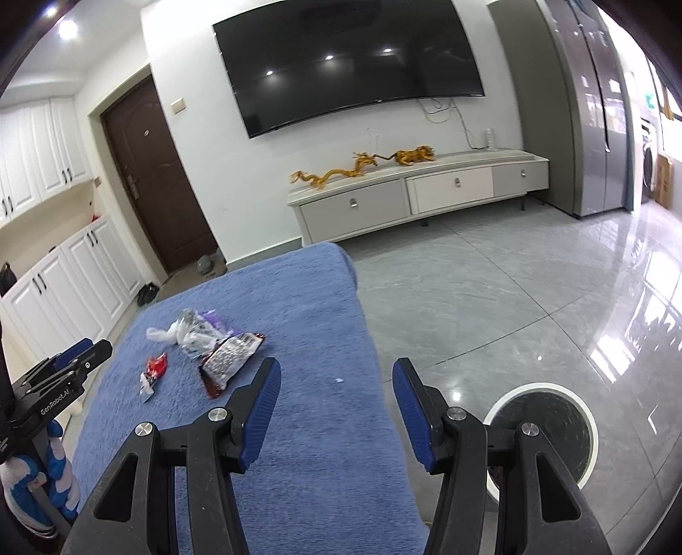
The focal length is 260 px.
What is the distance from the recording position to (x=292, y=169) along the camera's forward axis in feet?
4.686

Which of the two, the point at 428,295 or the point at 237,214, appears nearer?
the point at 428,295

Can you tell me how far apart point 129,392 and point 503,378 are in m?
0.929

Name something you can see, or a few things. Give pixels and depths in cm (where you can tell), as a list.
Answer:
- dark red wrapper (232, 357): 30.7 cm
- black liner (561, 422)

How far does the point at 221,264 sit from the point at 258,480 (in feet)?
6.663

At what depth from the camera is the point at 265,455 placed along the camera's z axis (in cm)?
21.6

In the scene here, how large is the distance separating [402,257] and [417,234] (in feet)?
0.926

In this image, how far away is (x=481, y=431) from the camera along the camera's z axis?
0.065 m

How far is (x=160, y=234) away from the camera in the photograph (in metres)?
2.074

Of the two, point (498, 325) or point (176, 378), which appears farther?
point (498, 325)

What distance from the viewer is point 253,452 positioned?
0.073 meters

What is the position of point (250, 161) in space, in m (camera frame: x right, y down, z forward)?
(-0.520, -0.813, 1.363)

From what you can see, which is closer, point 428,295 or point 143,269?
point 428,295

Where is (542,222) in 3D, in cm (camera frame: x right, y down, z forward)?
(134.3, -48.6, 126.8)

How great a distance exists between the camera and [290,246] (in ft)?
5.614

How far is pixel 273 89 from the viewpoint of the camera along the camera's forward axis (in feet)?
3.537

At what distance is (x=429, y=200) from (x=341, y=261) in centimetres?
112.0

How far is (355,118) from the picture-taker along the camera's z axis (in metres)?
1.290
